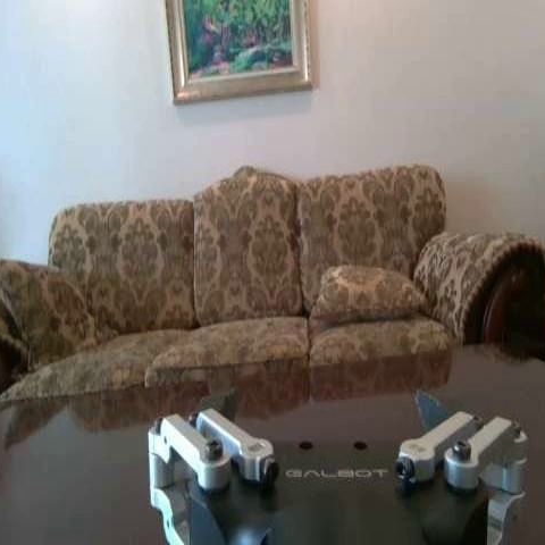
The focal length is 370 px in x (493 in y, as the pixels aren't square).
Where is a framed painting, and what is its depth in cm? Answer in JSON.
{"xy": [235, 48], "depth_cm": 206.9}
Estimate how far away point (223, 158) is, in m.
2.118
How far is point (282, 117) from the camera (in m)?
2.104
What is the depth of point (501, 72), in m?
2.066
